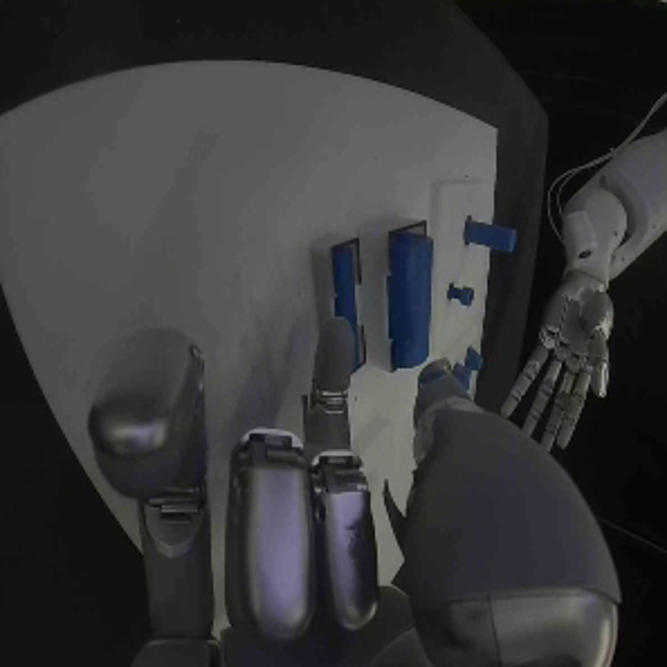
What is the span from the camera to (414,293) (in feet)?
0.519

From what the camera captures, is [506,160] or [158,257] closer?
[158,257]

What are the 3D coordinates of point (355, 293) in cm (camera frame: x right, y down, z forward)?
(1.1, -1.6, 14.7)

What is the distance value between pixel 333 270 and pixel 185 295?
0.064 metres

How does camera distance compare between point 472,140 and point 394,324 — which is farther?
point 472,140

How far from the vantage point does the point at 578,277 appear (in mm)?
329

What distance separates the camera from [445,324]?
0.255 metres

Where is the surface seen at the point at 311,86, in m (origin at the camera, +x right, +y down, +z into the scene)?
(-0.012, -0.089, 0.123)

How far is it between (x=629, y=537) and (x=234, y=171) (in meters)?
1.054

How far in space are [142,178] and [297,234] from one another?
6.6 cm

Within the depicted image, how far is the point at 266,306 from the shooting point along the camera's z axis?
0.128 m

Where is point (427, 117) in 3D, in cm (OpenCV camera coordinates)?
(6.0, -12.2, 18.8)

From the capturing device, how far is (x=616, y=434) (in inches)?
22.93

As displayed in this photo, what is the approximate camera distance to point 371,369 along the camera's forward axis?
0.632 ft

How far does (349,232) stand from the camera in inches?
6.11

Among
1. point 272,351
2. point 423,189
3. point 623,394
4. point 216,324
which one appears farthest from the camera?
point 623,394

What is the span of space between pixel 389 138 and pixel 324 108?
5.0 centimetres

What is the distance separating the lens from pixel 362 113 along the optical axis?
0.147 meters

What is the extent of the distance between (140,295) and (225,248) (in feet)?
0.111

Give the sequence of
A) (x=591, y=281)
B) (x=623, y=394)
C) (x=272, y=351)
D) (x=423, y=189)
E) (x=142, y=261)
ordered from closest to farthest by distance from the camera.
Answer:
(x=142, y=261)
(x=272, y=351)
(x=423, y=189)
(x=591, y=281)
(x=623, y=394)

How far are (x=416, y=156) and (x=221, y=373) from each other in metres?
0.159

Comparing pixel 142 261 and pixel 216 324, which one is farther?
pixel 216 324

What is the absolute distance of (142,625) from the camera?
98mm
